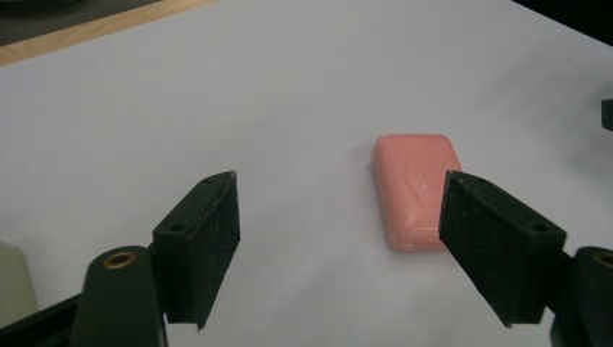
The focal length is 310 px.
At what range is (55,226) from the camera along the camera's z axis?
0.194 metres

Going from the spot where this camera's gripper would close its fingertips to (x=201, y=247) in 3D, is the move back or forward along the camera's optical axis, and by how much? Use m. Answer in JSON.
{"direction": "back", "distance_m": 0.040}

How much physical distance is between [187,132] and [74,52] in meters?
0.156

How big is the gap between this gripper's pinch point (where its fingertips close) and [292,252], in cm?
8.9

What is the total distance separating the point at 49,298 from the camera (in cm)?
17.0

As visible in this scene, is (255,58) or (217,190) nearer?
(217,190)

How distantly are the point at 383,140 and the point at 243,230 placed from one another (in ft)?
0.355

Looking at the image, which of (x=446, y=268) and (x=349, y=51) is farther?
(x=349, y=51)

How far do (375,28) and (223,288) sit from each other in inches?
11.55

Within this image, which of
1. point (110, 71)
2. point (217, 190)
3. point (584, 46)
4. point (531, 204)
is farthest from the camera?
point (584, 46)

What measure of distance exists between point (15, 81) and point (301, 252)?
11.18 inches

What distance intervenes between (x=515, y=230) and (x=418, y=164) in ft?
0.431

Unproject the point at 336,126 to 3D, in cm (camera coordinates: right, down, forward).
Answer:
(2.3, -3.8, 25.0)

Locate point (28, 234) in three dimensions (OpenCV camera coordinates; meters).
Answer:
(-0.170, 0.037, 0.190)

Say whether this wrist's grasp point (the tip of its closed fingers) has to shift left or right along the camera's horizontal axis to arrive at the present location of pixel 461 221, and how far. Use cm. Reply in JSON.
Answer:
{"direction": "right", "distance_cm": 3.5}

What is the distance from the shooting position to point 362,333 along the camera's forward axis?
167 mm

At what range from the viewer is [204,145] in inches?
9.20

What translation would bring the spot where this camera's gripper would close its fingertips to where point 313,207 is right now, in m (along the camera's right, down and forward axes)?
(-0.005, 0.015, 0.095)

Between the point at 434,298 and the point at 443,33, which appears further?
the point at 443,33

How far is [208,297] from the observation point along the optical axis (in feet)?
0.255

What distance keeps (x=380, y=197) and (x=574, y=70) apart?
0.871 ft

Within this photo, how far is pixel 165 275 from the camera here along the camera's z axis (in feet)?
0.227

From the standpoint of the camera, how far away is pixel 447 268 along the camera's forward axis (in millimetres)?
189

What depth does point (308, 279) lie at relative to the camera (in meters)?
0.182

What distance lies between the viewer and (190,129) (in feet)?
0.795

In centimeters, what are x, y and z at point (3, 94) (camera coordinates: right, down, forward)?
(-24.8, -6.5, 25.5)

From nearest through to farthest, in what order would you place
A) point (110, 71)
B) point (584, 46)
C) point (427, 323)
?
1. point (427, 323)
2. point (110, 71)
3. point (584, 46)
